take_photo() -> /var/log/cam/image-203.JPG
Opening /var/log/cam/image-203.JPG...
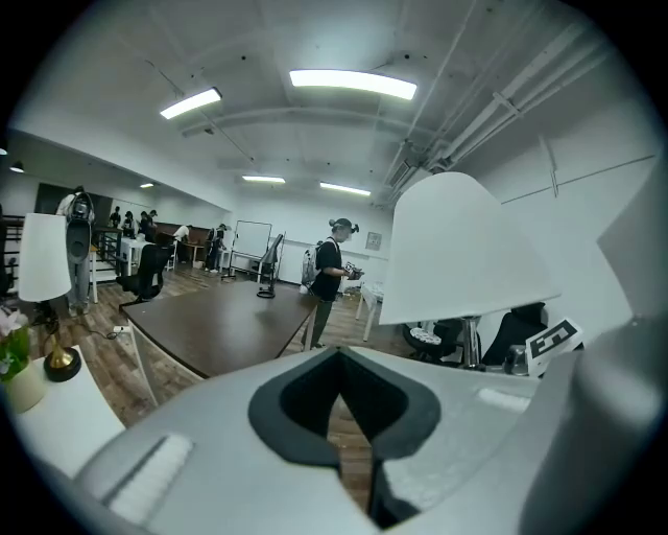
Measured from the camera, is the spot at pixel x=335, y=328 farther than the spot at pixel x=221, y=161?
No
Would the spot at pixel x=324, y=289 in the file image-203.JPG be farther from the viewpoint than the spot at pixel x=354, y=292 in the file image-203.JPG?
No
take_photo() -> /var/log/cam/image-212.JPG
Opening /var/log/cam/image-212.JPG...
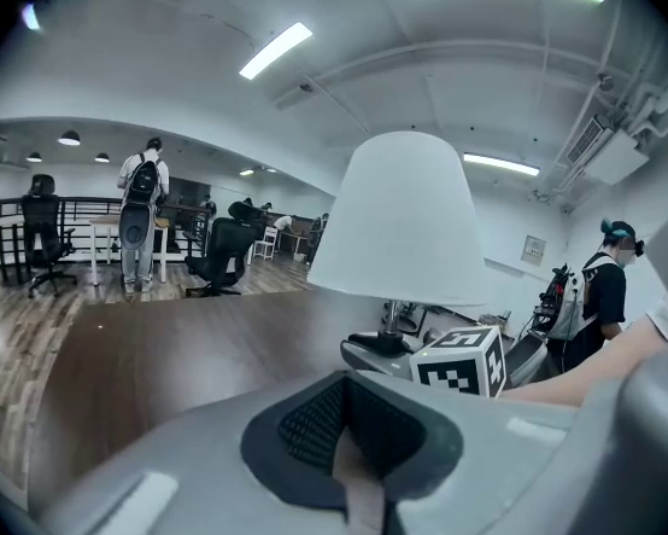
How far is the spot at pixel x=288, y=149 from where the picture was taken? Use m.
3.53
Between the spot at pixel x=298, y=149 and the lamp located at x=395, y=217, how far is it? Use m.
4.45
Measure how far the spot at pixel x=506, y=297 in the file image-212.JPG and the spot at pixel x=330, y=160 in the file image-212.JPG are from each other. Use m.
5.20
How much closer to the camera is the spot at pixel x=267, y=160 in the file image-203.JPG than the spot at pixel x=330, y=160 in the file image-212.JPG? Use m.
1.01
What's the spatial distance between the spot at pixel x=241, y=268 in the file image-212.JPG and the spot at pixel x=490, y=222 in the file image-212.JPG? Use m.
4.45
